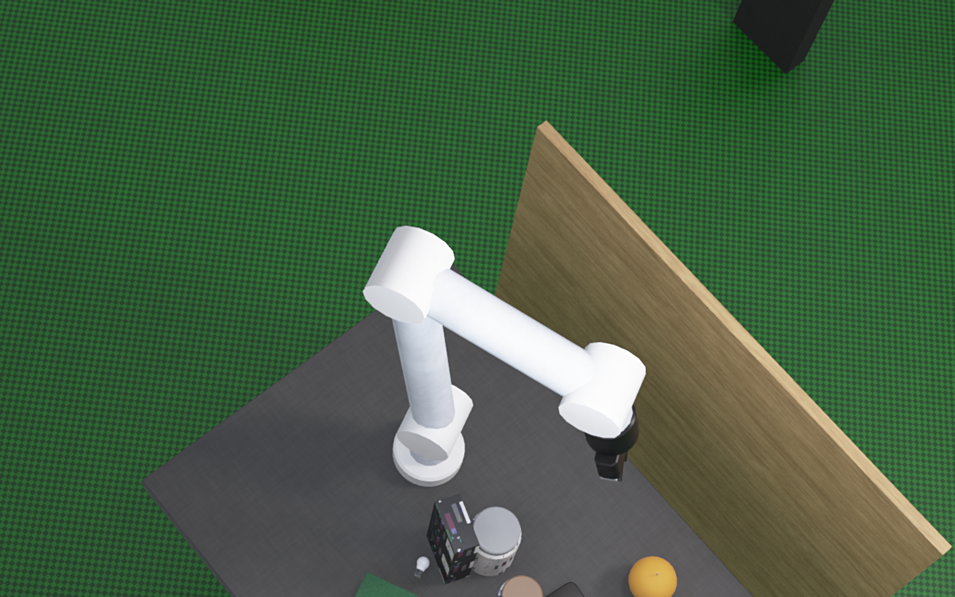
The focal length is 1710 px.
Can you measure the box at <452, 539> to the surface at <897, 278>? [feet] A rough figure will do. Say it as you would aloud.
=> Six feet.
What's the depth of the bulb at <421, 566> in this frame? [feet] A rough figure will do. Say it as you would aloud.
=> Nine feet.
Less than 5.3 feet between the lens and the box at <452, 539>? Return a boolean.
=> False
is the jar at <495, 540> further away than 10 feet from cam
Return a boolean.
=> False
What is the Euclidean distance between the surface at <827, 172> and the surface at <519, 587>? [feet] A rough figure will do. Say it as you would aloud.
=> Six feet.
